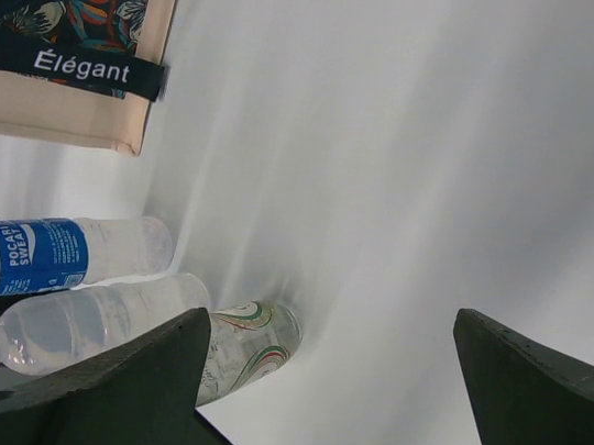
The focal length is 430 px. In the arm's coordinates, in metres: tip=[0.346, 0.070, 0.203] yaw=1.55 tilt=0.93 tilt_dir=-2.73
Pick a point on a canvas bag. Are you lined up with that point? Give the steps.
Canvas bag: pixel (18, 104)
Spot straight below the gripper: (460, 273)
Gap right in the picture ≈ -0.377 m
Gap up in the picture ≈ 0.150 m
Picture right, in the arm's axes = (cos(yaw), sin(yaw)) = (cos(1.55), sin(1.55)) = (0.021, 1.000)
Picture up, in the arm's axes = (-sin(yaw), cos(yaw)) = (-1.000, 0.021)
Move = gap right × picture right + gap up × picture up = -0.377 × (0.021, 1.000) + 0.150 × (-1.000, 0.021) = (-0.158, -0.374) m
Target = tip + move = (0.346, 0.070) + (-0.158, -0.374) = (0.188, -0.304) m
Distance to move = √((-0.158)² + (-0.374)²) = 0.406 m
Lined up (within 0.02 m)? 0.406 ≥ 0.02, so no
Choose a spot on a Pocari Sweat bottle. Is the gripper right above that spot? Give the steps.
Pocari Sweat bottle: pixel (57, 253)
Spot straight below the gripper: (460, 273)
Gap right in the picture ≈ -0.310 m
Gap up in the picture ≈ 0.015 m
Picture right, in the arm's axes = (cos(yaw), sin(yaw)) = (cos(1.55), sin(1.55)) = (0.021, 1.000)
Picture up, in the arm's axes = (-sin(yaw), cos(yaw)) = (-1.000, 0.021)
Move = gap right × picture right + gap up × picture up = -0.310 × (0.021, 1.000) + 0.015 × (-1.000, 0.021) = (-0.022, -0.310) m
Target = tip + move = (0.346, 0.070) + (-0.022, -0.310) = (0.324, -0.240) m
Distance to move = √((-0.022)² + (-0.310)²) = 0.311 m
Lined up (within 0.02 m)? 0.311 ≥ 0.02, so no
